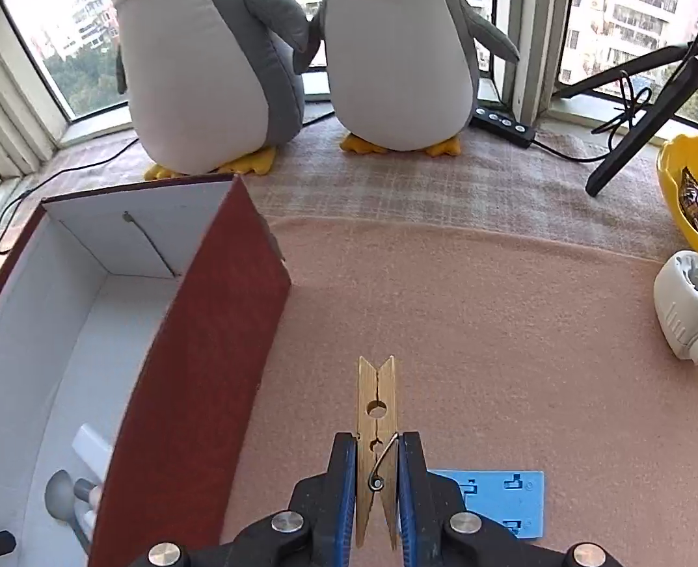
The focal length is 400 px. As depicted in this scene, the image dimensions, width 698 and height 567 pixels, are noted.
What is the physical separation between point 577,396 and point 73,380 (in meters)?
0.366

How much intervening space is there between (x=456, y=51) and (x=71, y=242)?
333 mm

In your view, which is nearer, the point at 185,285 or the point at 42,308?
the point at 185,285

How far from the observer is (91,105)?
19.85 inches

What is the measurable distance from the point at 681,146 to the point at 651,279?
0.145m

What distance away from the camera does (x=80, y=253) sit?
11.24 inches

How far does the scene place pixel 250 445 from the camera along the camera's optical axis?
218 mm

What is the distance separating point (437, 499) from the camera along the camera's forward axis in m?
0.078

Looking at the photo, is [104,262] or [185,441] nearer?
[185,441]

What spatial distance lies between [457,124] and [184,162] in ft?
0.820

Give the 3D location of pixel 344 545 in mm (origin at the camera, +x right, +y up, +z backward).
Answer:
(-2, -51, -67)

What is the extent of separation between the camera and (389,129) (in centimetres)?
31.7

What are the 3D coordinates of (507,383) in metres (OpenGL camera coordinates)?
(0.092, -0.056, -0.215)

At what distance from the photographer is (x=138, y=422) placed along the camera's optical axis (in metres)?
0.133

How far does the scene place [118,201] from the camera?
0.227 meters

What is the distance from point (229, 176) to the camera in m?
0.197

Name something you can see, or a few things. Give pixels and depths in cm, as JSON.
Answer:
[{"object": "white plug adapter", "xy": [693, 305], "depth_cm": 17.3}, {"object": "box", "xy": [192, 378], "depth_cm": 17.0}, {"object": "tripod", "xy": [661, 114], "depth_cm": 22.4}, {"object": "peach mat", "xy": [569, 474], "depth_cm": 17.8}, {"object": "wooden clothespin", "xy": [375, 390], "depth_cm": 12.0}]

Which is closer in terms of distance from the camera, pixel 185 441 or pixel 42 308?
pixel 185 441
